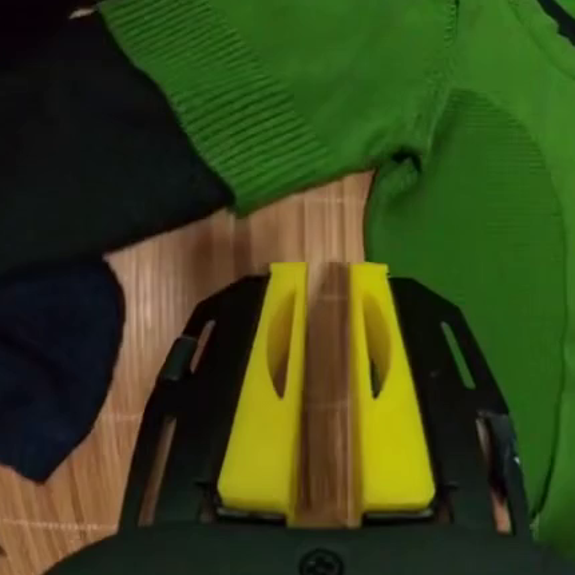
The surface at (371, 98) — depth?
[A] 18.2 cm
[B] 11.1 cm
[C] 4.2 cm
[D] 6.8 cm
A

Report the depth value at the surface at (399, 139).
[A] 18.2 cm
[B] 39.9 cm
[C] 8.3 cm
[D] 3.8 cm
A

Range to the surface at (274, 22)?
[A] 17.1 cm
[B] 8.1 cm
[C] 3.8 cm
A

If you stretched a string from the surface at (254, 189) straight to the surface at (574, 503), how long would it be?
[A] 34.2 cm
[B] 228.0 cm
[C] 121.2 cm
[D] 64.4 cm
A

hey which is further back, the surface at (129, 409) or the surface at (559, 26)
[A] the surface at (559, 26)
[B] the surface at (129, 409)
A

Does the surface at (254, 189) appear closer to the camera than the surface at (574, 503) in this picture?
[A] No
[B] Yes
B

how far apart the surface at (399, 139) and the surface at (371, 98)
[A] 2.7 cm
[B] 10.7 cm
[C] 21.1 cm
[D] 5.4 cm
A

